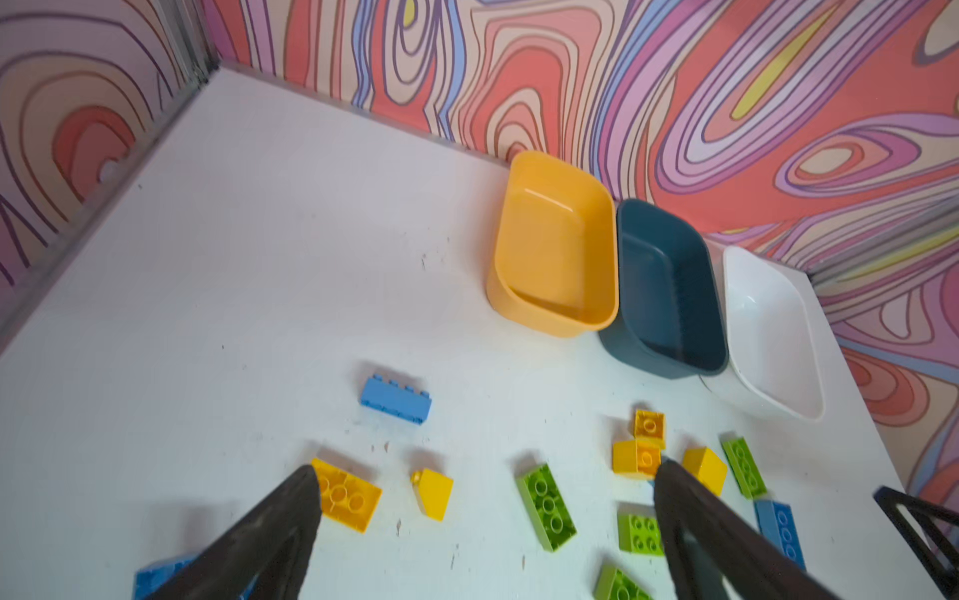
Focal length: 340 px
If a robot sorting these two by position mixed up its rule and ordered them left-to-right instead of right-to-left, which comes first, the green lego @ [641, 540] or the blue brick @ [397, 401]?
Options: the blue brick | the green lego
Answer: the blue brick
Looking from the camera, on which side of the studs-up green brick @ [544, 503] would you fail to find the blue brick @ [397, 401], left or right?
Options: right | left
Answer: right
